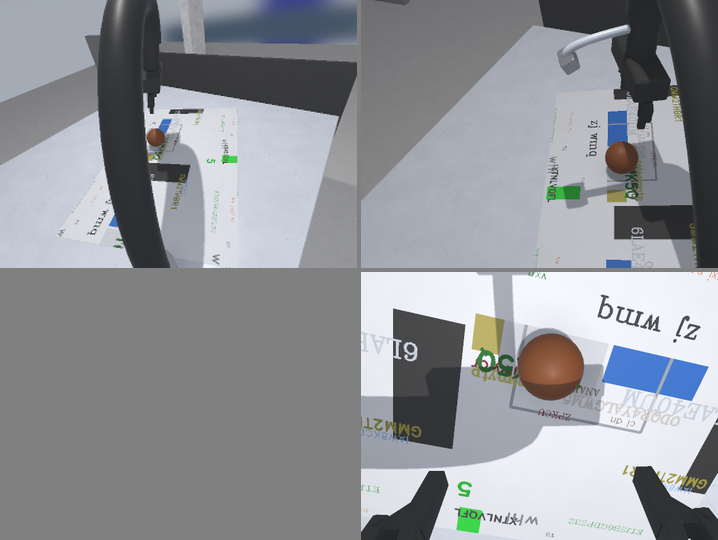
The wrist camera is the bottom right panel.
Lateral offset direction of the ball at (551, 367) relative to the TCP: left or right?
right

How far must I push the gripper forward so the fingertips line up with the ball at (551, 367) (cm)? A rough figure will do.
11

